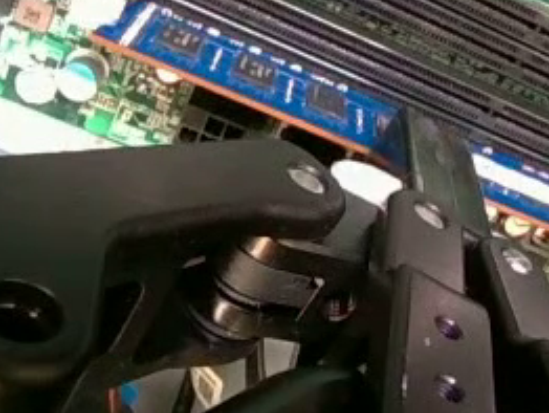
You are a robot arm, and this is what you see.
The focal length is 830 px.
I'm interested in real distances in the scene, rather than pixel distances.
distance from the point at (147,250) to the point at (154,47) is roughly 7.3 cm
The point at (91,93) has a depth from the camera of 17.8 cm.
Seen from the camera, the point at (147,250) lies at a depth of 9.1 cm.
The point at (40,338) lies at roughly 7.1 cm from the camera.
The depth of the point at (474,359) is 8.9 cm.
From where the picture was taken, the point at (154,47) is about 15.5 cm away.
